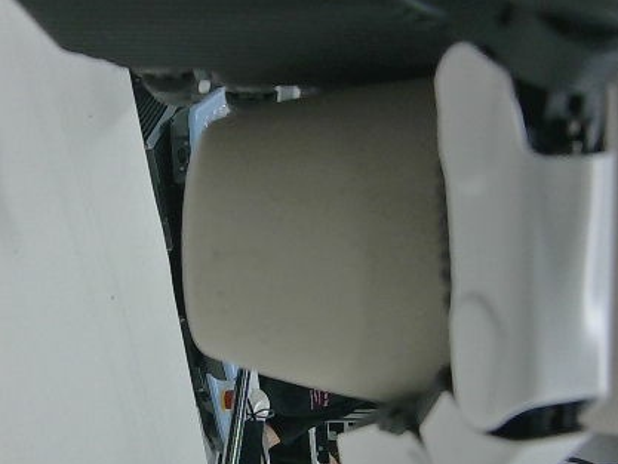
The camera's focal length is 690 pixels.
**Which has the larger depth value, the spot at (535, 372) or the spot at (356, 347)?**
spot at (356, 347)

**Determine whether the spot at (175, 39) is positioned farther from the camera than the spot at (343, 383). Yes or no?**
No

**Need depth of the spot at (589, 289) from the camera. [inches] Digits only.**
3.3

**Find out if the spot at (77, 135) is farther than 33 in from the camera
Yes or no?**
No

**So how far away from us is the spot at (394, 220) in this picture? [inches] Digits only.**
4.3

